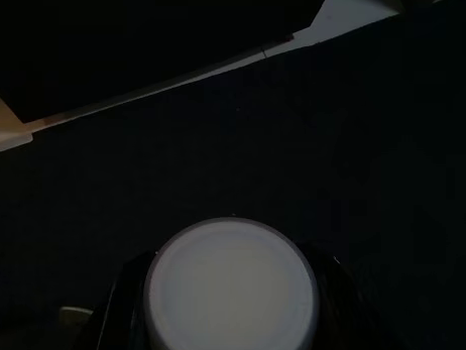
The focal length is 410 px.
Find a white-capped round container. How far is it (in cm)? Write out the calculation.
Pixel: (231, 292)
Opposite edges: (145, 314), (317, 314)
Apparent span = 317 - 145 = 172 px
True span ~ 3.1 cm
Depth = focal length * true span / apparent span = 410 * 3.1 / 172 = 7.4 cm
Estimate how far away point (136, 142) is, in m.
0.691
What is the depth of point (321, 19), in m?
0.758
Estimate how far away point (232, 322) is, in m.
0.073
